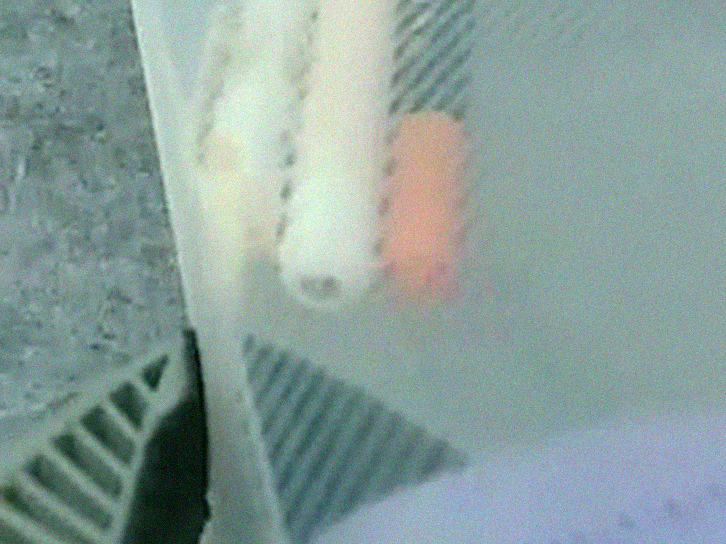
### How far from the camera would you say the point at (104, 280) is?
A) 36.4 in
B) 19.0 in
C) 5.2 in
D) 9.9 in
D

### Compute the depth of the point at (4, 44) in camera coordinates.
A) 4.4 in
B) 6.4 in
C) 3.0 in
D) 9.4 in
D

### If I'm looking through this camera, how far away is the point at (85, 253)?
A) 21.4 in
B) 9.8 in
B

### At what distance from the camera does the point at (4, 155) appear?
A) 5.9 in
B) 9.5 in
B

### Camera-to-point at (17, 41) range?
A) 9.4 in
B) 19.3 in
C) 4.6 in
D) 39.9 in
A

